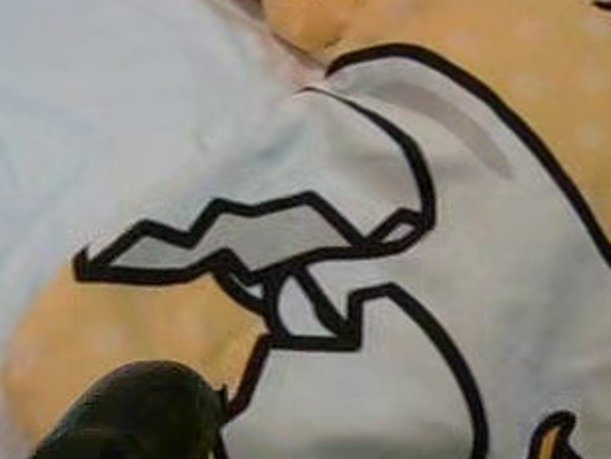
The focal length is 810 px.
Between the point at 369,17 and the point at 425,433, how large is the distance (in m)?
0.171

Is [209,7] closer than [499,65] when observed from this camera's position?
No

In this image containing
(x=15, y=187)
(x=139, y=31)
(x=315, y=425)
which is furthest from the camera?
(x=139, y=31)

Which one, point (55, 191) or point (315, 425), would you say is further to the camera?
point (55, 191)

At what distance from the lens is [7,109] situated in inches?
13.96

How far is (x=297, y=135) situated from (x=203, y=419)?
238 mm

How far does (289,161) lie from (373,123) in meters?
0.035

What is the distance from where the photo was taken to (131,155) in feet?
1.121

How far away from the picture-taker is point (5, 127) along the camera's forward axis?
13.71 inches

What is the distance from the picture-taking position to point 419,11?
0.332 meters

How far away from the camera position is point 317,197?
1.023 ft

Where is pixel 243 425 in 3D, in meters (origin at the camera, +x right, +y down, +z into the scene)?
(-0.020, 0.066, 0.272)

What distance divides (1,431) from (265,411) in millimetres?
86

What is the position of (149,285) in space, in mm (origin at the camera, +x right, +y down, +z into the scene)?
(-52, 20, 287)

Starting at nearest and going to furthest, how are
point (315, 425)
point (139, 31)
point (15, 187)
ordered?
point (315, 425) < point (15, 187) < point (139, 31)

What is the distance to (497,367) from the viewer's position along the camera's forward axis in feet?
0.925

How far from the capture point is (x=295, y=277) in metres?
0.295

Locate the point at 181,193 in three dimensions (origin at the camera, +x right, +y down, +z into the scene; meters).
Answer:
(-0.044, -0.012, 0.308)

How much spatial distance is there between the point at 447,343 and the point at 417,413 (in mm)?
27

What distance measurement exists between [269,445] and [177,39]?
0.681ft

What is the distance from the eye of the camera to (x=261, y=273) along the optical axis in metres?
0.295

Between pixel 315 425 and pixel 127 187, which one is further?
pixel 127 187

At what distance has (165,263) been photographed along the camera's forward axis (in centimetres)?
29.2
